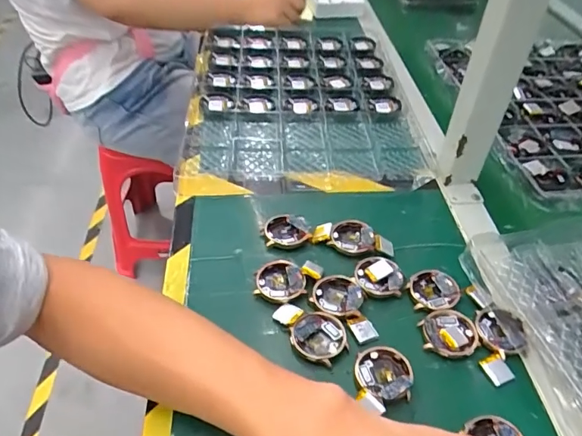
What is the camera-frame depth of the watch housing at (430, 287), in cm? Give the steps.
Opposite edges: (408, 289), (460, 289)
Real size across the view ≈ 4.7 cm
Size in the image = 460 − 408 = 52 px
Focal length ≈ 450 px
Depth = focal length × real size ÷ size in the image = 450 × 4.7 ÷ 52 = 40.7 cm
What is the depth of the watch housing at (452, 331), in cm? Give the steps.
Opposite edges: (422, 336), (478, 336)
Real size across the view ≈ 4.6 cm
Size in the image = 478 − 422 = 56 px
Depth = focal length × real size ÷ size in the image = 450 × 4.6 ÷ 56 = 37.0 cm
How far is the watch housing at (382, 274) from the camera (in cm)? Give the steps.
Opposite edges: (354, 277), (404, 277)
Real size across the view ≈ 4.6 cm
Size in the image = 404 − 354 = 50 px
Depth = focal length × real size ÷ size in the image = 450 × 4.6 ÷ 50 = 41.4 cm
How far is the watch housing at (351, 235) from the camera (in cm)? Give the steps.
Opposite edges: (327, 242), (375, 242)
Real size across the view ≈ 4.8 cm
Size in the image = 375 − 327 = 48 px
Depth = focal length × real size ÷ size in the image = 450 × 4.8 ÷ 48 = 45.0 cm
